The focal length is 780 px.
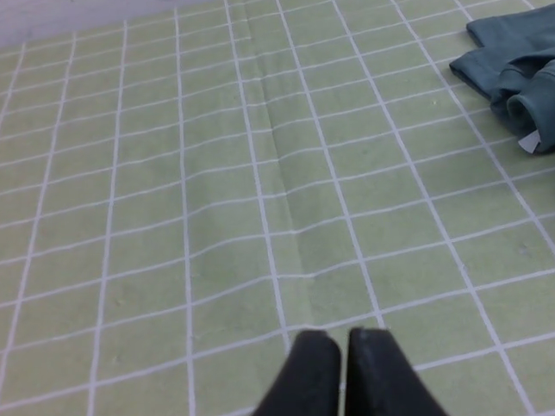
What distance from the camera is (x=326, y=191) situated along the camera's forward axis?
0.469 metres

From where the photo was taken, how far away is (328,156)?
49.9 centimetres

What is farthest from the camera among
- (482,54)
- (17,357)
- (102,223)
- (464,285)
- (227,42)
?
(227,42)

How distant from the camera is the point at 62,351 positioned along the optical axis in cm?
40.9

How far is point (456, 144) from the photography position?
1.573 ft

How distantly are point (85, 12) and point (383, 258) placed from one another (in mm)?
475

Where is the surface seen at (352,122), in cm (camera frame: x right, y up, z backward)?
(5.1, 5.8, -52.4)

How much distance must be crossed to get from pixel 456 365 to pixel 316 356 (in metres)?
0.258

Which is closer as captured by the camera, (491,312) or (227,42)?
(491,312)

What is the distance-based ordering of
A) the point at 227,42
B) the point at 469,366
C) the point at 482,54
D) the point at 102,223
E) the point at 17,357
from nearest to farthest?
the point at 469,366
the point at 17,357
the point at 102,223
the point at 482,54
the point at 227,42

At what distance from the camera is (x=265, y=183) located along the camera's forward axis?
492 mm

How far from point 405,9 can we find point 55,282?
1.203 ft

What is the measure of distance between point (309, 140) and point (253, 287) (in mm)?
141

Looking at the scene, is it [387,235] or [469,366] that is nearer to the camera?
[469,366]

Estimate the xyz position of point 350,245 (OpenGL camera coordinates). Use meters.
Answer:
(0.040, -0.020, -0.426)

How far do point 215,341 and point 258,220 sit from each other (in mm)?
93

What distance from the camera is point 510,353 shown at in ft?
1.129

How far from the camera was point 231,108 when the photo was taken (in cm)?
57.7

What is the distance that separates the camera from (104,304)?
43.2cm

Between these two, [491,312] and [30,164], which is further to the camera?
[30,164]

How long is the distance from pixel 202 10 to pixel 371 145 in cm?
30.7

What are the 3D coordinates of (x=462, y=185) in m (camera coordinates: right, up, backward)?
(0.107, 0.013, -0.446)

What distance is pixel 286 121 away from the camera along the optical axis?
54.5cm
